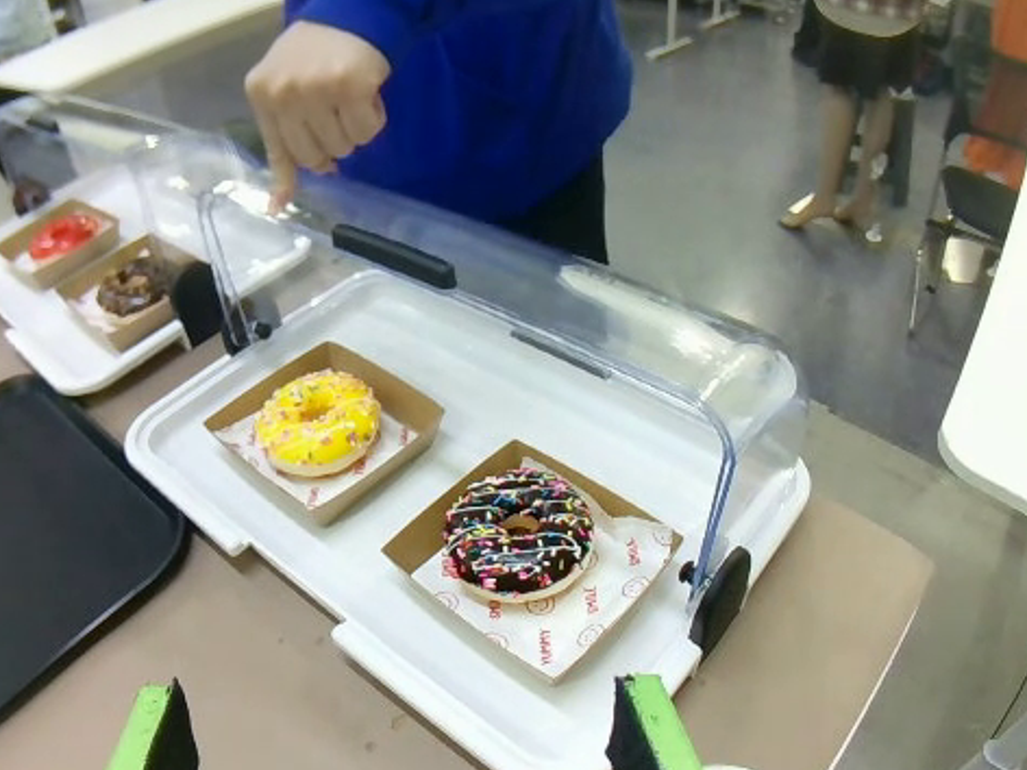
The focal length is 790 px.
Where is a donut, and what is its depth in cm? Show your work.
Position in the image: (521, 531)
Edge pixels: (449, 558), (590, 514)
Apparent size = sqrt((590 - 449)^2 + (558 - 514)^2) = 148 px
True size: about 9.3 cm
Distance = focal length * true size / apparent size = 790 * 9.3 / 148 = 49.6 cm
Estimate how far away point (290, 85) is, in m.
0.41
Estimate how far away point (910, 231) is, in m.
2.44
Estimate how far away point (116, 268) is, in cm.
81.2
